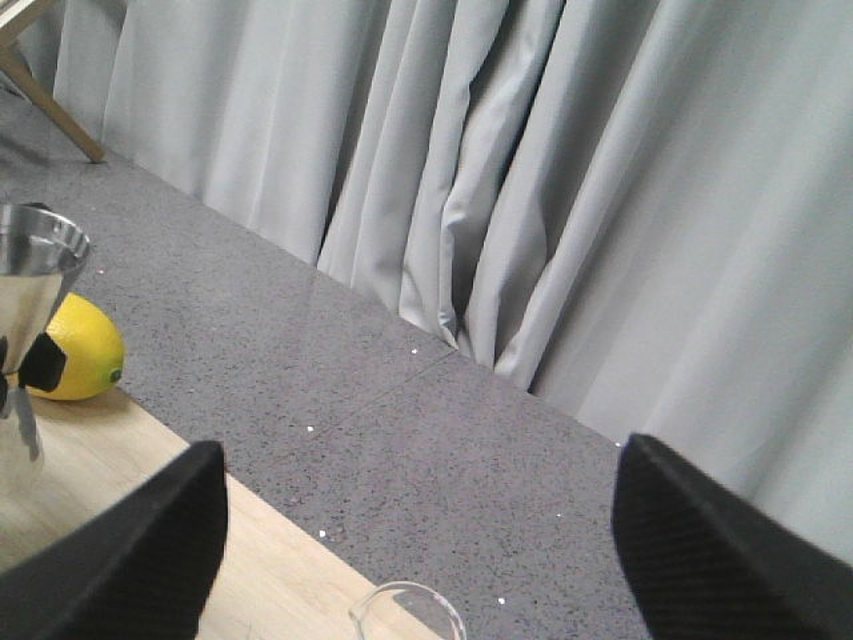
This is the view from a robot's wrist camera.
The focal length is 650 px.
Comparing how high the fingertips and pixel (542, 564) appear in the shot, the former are higher.
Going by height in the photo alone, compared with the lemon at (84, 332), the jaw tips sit lower.
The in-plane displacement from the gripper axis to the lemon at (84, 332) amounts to 20.5 cm left and 8.3 cm down.
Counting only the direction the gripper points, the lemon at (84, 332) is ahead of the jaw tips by 26.9 cm.
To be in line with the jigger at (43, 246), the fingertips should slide 14.4 cm left.
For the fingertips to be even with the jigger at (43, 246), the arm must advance 14.3 cm.
